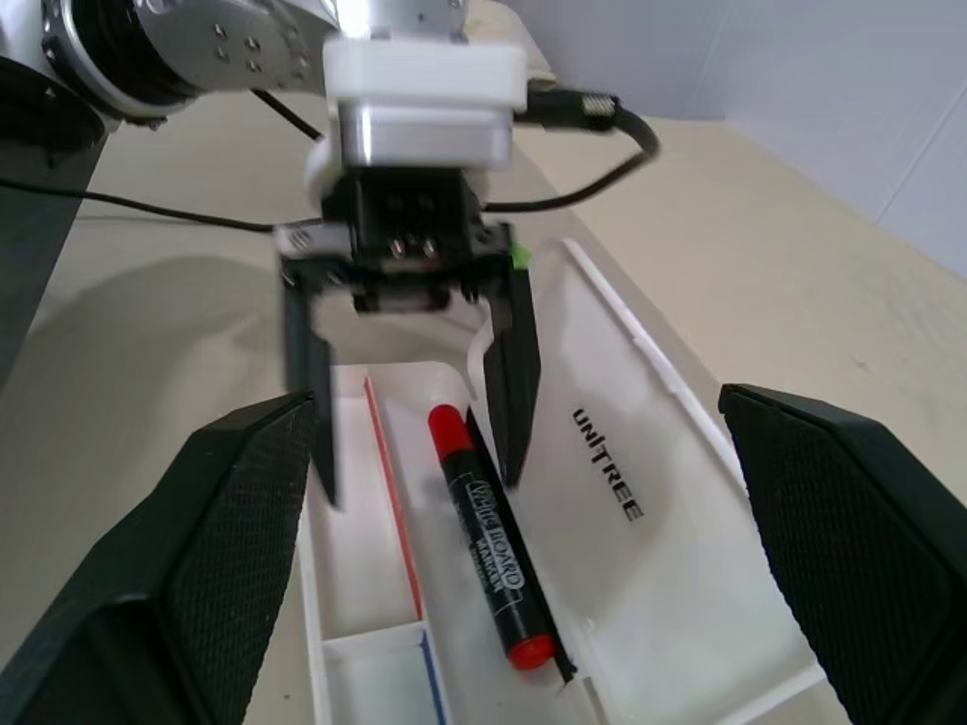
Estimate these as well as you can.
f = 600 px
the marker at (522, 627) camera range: 0.218 m
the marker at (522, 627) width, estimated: 0.016 m
